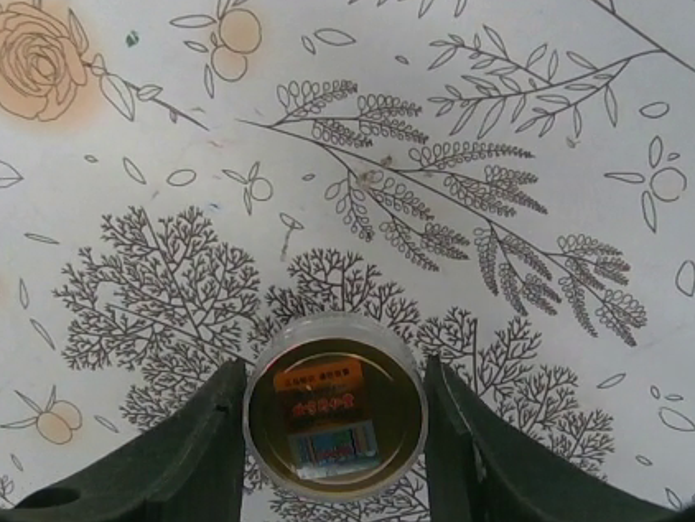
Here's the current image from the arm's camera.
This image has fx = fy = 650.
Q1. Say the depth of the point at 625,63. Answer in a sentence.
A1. The point at 625,63 is at a depth of 14.7 centimetres.

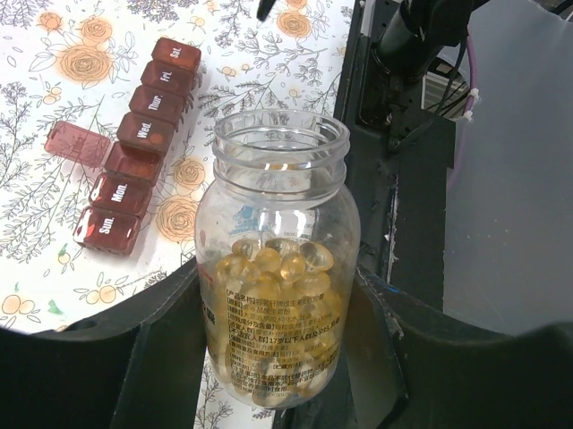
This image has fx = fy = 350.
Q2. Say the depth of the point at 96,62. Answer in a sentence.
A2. The point at 96,62 is at a depth of 31.6 centimetres.

